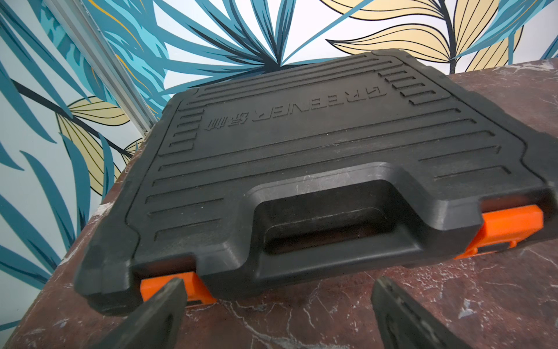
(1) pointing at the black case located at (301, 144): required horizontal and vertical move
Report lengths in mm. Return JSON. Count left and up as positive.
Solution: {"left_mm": -21, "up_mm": 29}
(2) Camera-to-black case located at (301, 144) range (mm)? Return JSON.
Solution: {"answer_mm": 180}
